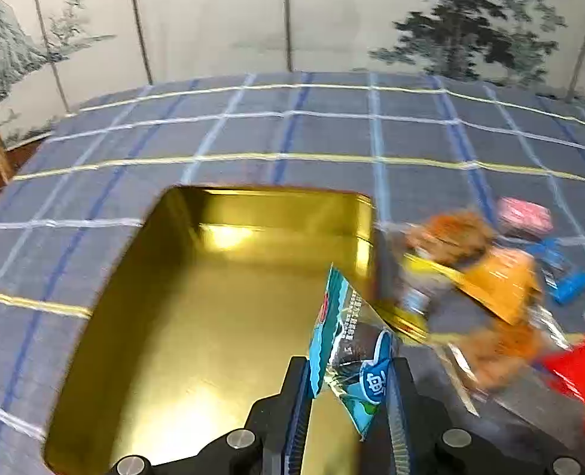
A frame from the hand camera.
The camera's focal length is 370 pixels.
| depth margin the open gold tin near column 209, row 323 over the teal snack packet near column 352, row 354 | 156 mm |
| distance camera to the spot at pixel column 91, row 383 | 207 mm |
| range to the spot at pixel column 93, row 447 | 192 mm |
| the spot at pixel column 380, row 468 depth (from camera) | 177 mm |
